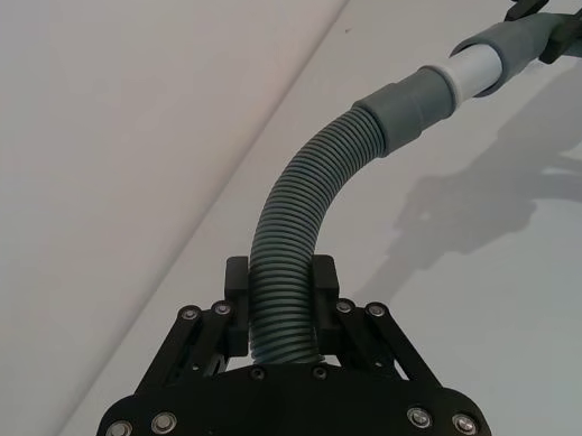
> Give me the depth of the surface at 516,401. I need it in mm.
Approximately 286 mm
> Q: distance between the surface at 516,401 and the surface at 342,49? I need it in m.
Approximately 0.468 m
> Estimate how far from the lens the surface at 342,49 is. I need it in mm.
Approximately 596 mm
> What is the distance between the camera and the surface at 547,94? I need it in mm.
Approximately 444 mm
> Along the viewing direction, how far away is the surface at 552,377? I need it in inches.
Approximately 11.4 in
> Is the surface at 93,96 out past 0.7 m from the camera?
No
